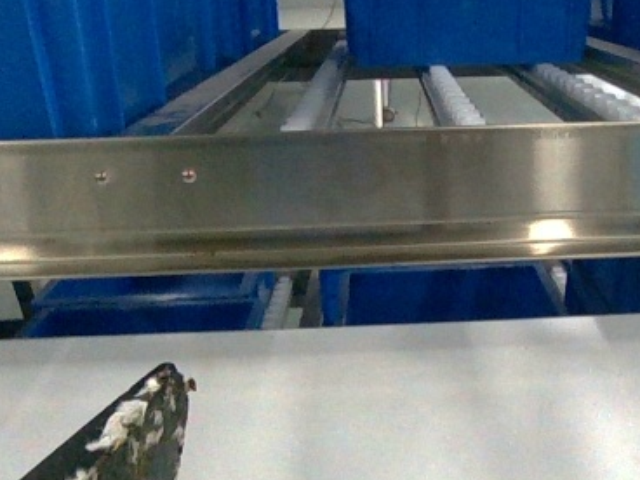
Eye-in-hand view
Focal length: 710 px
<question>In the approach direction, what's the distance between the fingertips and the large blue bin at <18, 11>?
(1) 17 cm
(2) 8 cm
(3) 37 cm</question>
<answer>3</answer>
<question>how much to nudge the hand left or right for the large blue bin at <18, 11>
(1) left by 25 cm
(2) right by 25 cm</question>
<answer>1</answer>
